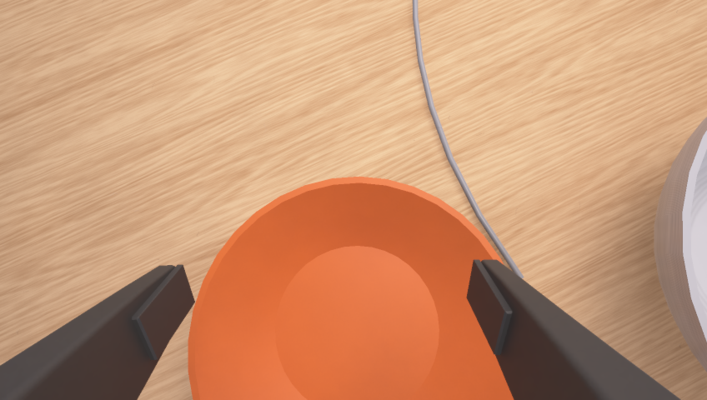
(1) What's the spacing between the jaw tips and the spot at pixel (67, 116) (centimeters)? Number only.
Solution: 18.0
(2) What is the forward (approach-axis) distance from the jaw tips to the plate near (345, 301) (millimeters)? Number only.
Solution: 31
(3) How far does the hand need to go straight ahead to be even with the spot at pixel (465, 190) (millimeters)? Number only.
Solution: 62
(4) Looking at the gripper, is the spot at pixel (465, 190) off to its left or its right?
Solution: right
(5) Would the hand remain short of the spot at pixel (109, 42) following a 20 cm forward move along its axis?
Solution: No
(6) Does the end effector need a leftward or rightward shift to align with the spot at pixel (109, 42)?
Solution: left
